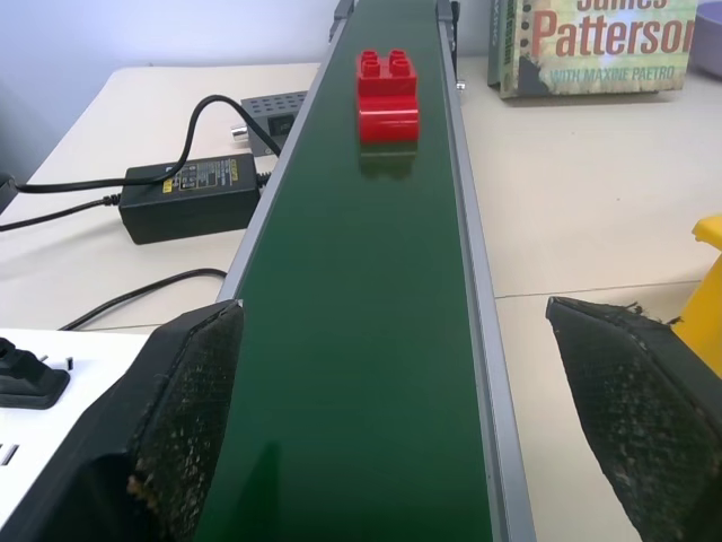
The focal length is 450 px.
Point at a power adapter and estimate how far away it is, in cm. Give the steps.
Position in the image: (211, 197)
Edges: (120, 209), (258, 188)
Apparent size = sqrt((258 - 120)^2 + (209 - 188)^2) = 140 px
True size ≈ 9.0 cm
Depth = focal length * true size / apparent size = 450 * 9.0 / 140 = 28.9 cm
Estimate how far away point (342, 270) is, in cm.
16.1
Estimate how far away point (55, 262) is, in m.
0.295
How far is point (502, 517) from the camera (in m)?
0.100
